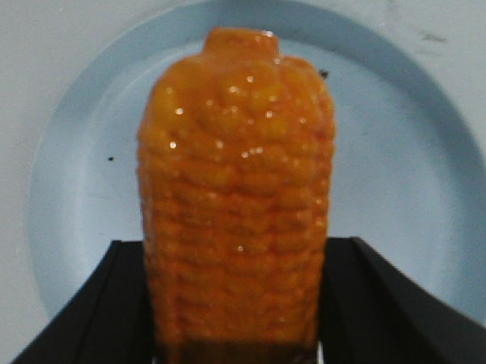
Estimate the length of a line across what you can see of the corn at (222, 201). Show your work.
Real span ≈ 4.0 cm
Endpoints: (141, 201), (327, 201)
Apparent span = 327 − 141 = 186 px
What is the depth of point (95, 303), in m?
0.086
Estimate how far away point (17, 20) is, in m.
0.185
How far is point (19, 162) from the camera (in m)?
0.188
